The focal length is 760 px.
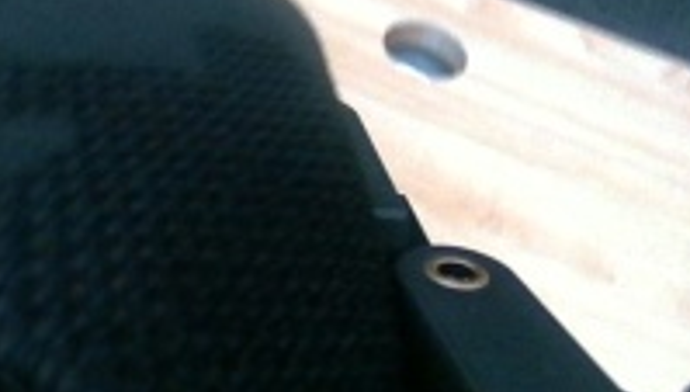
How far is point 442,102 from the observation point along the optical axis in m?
0.428

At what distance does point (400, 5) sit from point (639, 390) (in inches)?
9.90

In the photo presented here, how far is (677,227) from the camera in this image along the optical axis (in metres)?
0.413

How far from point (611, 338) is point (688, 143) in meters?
0.153

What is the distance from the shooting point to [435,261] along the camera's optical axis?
8.2cm

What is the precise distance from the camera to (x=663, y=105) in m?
0.473

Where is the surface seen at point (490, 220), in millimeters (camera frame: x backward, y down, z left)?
(-384, 11, -67)

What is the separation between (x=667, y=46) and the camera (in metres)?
1.619

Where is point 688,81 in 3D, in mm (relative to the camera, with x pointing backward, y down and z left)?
(-493, -71, -202)

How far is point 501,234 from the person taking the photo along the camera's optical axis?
38.0 centimetres

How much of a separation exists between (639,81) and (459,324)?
449 mm

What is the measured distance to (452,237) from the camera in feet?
1.215

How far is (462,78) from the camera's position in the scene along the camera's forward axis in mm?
447

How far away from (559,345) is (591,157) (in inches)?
14.85

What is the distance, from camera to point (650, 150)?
445 millimetres

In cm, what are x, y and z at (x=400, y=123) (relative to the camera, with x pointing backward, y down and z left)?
(-41.2, -3.9, -2.8)

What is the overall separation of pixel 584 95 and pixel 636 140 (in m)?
0.038
